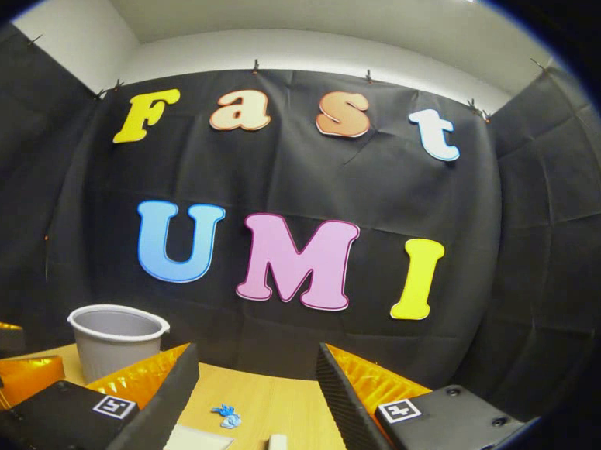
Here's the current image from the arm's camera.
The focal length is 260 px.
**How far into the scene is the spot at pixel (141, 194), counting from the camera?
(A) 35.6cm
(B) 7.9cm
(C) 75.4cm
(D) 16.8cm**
C

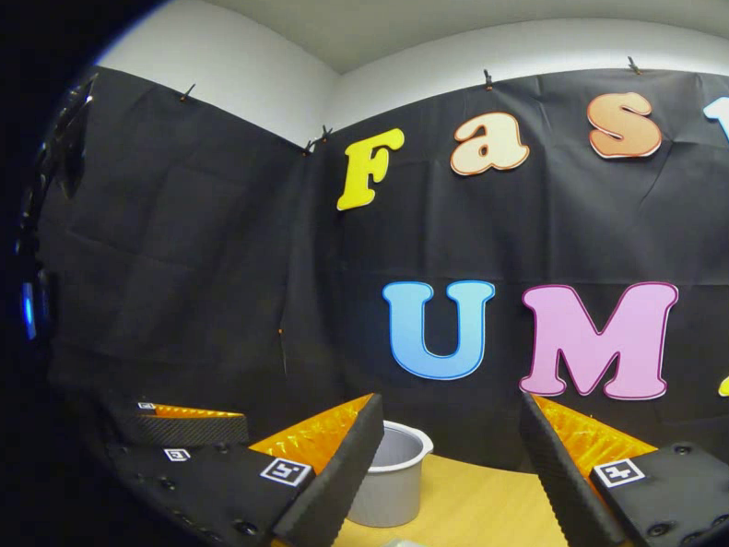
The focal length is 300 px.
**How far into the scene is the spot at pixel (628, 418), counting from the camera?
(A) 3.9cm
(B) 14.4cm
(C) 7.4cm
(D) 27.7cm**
D

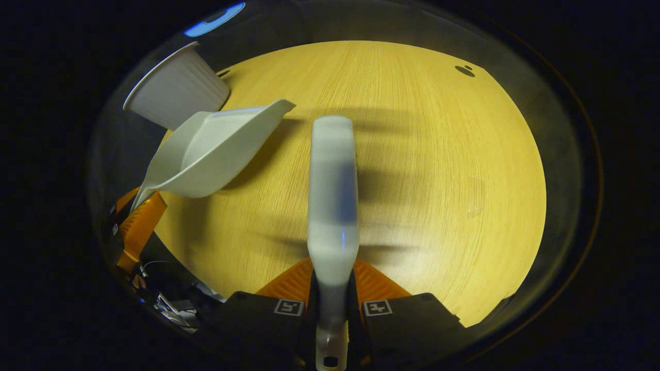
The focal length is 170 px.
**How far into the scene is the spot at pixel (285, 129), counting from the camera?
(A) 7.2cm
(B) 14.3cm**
B

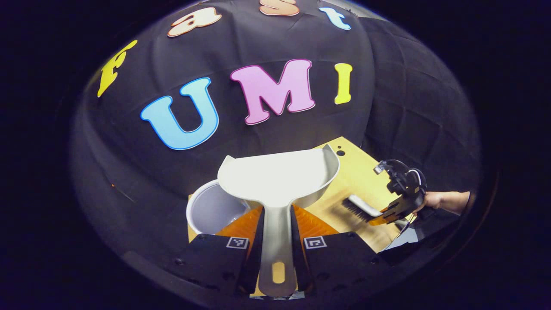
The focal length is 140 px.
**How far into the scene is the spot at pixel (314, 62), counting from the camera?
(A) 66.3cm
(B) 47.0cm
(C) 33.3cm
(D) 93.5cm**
B

